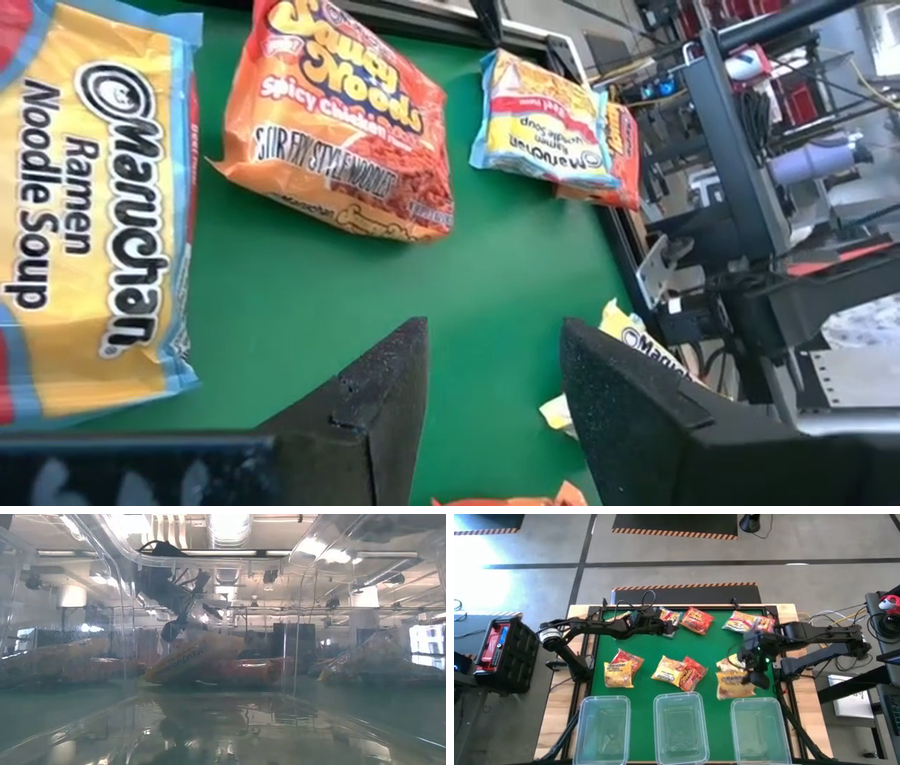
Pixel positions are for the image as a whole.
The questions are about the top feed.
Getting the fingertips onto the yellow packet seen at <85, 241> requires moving 4.7 in left, 0.6 in up and 1.1 in forward.
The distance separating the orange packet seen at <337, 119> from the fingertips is 5.5 in.
